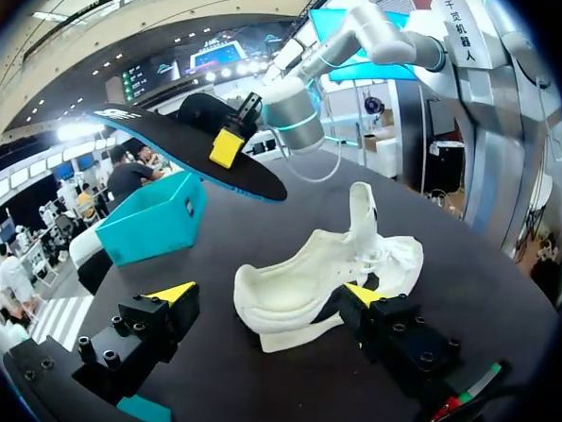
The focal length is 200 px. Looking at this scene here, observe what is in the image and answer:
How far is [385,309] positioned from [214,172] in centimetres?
15.1

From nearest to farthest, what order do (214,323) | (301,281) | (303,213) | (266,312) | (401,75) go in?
(266,312), (301,281), (214,323), (303,213), (401,75)

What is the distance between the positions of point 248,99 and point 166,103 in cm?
667.0

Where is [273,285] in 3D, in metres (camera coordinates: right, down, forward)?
(-0.009, 0.090, 0.230)

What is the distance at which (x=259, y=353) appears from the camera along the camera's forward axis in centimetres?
21.9

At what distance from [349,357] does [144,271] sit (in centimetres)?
50.6

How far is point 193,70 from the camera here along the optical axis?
453.1 centimetres

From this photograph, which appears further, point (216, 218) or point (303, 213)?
point (216, 218)

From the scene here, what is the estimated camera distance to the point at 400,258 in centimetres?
22.3

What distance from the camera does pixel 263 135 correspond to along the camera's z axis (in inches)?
86.38

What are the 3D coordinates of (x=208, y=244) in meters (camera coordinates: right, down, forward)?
(-0.185, 0.087, 0.482)

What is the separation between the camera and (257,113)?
23.4 centimetres

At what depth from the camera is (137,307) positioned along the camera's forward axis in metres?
0.056

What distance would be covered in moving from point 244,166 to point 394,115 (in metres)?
2.079

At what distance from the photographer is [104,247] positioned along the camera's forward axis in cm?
41.9

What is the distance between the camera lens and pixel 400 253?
8.91 inches

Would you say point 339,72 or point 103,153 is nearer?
point 339,72

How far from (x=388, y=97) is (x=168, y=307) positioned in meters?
3.657

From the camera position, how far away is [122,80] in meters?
3.837

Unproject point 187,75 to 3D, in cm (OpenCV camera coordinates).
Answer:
(-280.8, -419.5, 458.8)

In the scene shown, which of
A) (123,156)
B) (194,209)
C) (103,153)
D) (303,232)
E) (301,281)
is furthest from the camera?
(103,153)

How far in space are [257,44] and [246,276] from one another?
22.346 feet

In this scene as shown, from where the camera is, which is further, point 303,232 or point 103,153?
point 103,153
